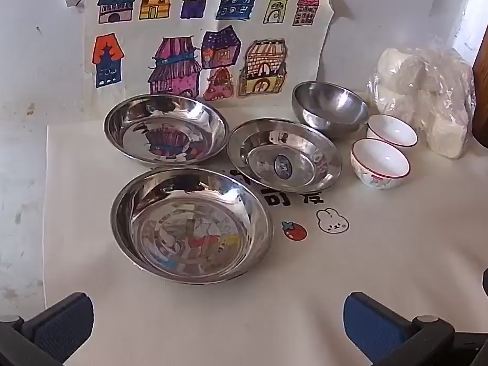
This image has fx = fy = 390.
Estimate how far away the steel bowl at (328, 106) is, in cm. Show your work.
Physical span: about 12.0 cm
Edges: (292, 93), (365, 124)
Span in the image = sqrt((365 - 292)^2 + (124 - 93)^2) = 79 px
Distance from the camera = focal length * physical span / span in the image = 390 * 12.0 / 79 = 59.2 cm
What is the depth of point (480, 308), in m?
0.368
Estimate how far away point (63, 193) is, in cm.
43.5
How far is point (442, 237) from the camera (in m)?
0.446
